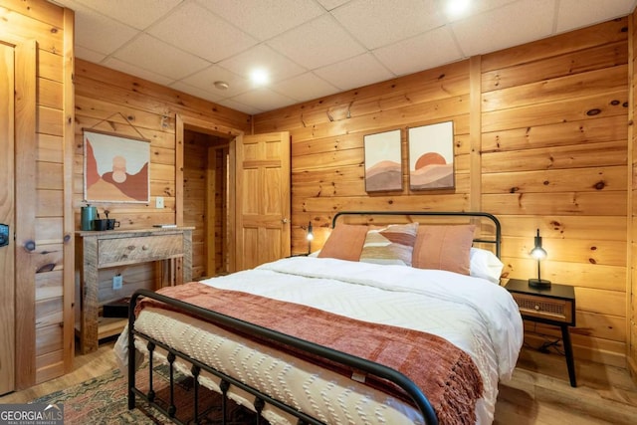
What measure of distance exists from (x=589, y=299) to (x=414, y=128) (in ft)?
6.38

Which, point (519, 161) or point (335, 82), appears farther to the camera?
point (335, 82)

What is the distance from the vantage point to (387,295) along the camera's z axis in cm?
164

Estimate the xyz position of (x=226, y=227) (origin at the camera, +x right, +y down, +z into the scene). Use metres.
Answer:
(-1.56, 0.25, 5.12)

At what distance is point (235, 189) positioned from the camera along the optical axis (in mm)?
4098

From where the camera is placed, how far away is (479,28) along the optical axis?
2.26 metres

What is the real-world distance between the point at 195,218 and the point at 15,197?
117 inches

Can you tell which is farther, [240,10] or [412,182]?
[412,182]

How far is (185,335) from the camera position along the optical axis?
4.39 feet

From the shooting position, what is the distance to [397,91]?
3107 millimetres

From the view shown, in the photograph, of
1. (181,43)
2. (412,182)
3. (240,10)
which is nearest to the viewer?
(240,10)

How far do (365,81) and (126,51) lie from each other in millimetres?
2209

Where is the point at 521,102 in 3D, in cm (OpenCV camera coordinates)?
(166, -90, 248)

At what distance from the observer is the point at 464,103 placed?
108 inches

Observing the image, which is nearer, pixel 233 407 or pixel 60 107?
pixel 233 407

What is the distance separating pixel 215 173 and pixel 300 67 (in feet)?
8.96

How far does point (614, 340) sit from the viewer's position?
216 centimetres

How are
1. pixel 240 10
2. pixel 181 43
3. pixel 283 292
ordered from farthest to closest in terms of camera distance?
pixel 181 43 > pixel 240 10 > pixel 283 292

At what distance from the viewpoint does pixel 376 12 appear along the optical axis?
2078mm

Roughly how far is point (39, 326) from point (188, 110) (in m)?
2.48

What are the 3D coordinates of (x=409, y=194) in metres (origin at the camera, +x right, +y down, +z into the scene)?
(0.91, -0.18, 3.02)

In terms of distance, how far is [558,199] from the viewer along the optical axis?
2.32 meters

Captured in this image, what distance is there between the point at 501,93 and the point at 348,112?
4.85 feet
